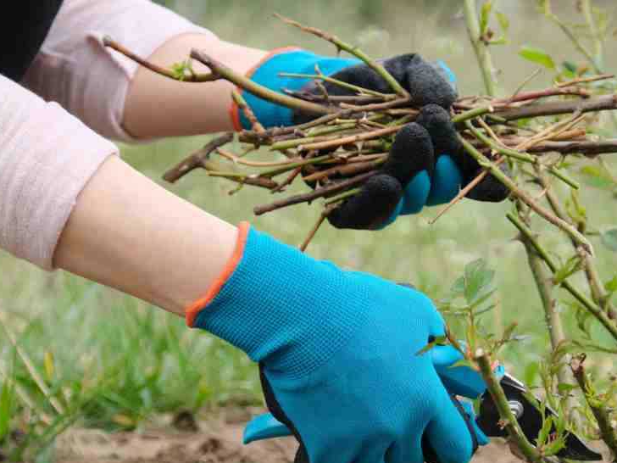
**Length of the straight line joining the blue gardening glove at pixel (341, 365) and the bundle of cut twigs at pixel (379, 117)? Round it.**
0.15 m

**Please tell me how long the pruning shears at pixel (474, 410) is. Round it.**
0.20 m

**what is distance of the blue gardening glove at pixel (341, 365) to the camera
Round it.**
1.04 m

